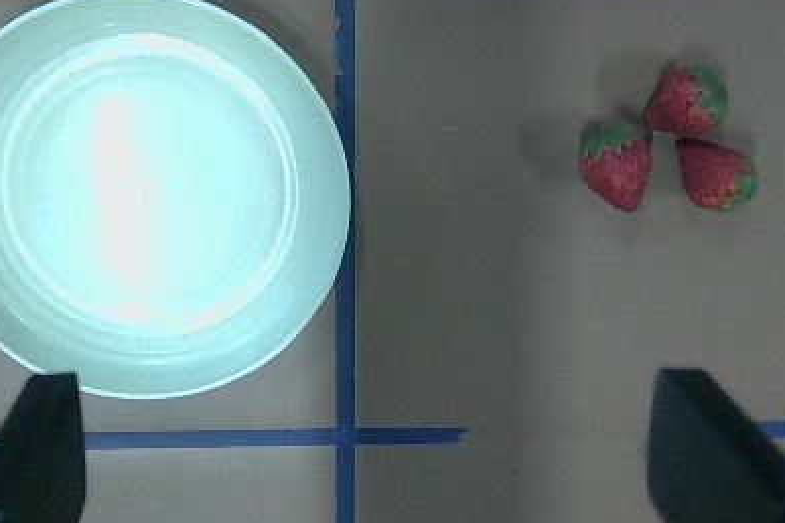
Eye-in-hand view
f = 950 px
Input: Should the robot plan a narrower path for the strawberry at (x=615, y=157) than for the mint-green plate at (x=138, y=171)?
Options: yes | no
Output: yes
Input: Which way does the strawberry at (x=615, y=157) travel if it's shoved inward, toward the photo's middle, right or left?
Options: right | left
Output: left
